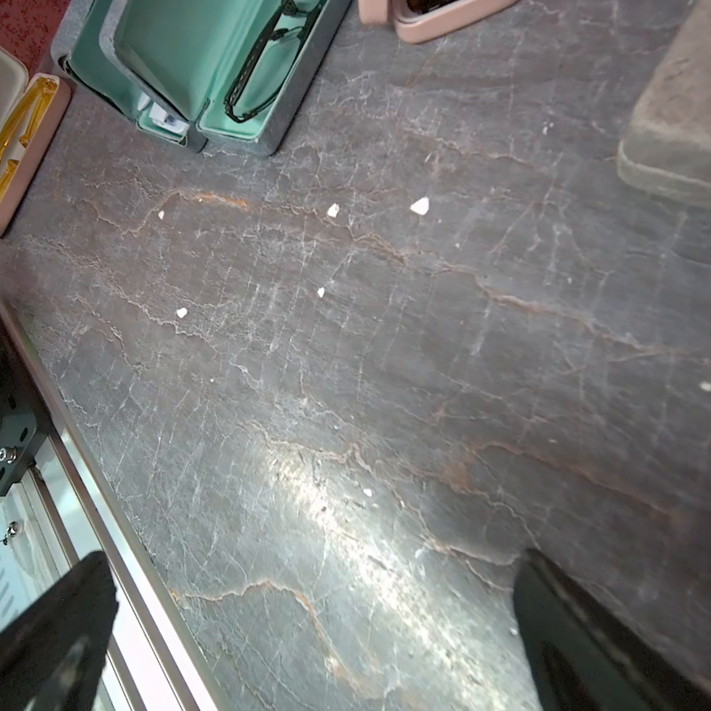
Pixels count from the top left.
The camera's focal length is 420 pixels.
In the picture from the camera on the wrist, what's the up/down difference between the pink case at 443,16 and the gripper's direction line?
[A] 131 millimeters up
[B] 131 millimeters down
Answer:
A
How far ahead along the tool axis is the pink case at 443,16 from the TCP?
[A] 329 millimeters
[B] 190 millimeters
Answer:
B
what's the side-to-side gap from the fingers to the teal case at 159,39
[A] 91 millimeters to the right
[B] 91 millimeters to the left
Answer:
B
wrist cam: the teal case at 159,39 above or below the jaws' center line, how far
[A] 128 millimeters up
[B] 128 millimeters down
Answer:
A
